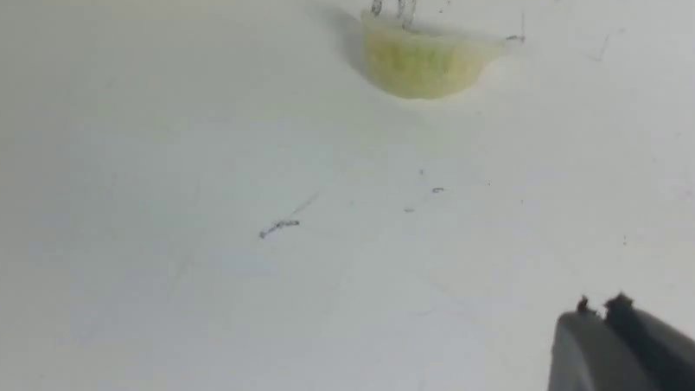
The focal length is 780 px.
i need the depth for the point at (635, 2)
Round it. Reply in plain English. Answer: Somewhere near 32 centimeters.
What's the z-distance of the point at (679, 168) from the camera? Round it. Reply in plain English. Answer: I'd estimate 29 centimeters.
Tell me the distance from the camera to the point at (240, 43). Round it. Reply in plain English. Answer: Its depth is about 34 centimeters.
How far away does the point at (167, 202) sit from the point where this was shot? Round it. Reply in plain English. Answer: Around 32 centimeters.
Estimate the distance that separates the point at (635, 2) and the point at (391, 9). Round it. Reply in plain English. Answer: About 10 centimeters apart.
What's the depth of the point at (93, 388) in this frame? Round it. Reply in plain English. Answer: 30 centimeters or so.
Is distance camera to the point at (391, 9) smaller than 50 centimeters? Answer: Yes.
